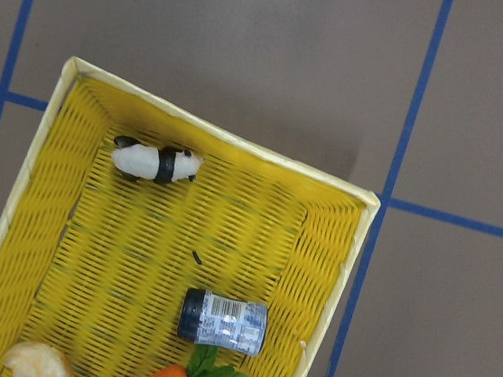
Based on the photo, the length of the small bottle is estimated at 3.0 inches.
The small bottle is approximately 1.7 inches in width.
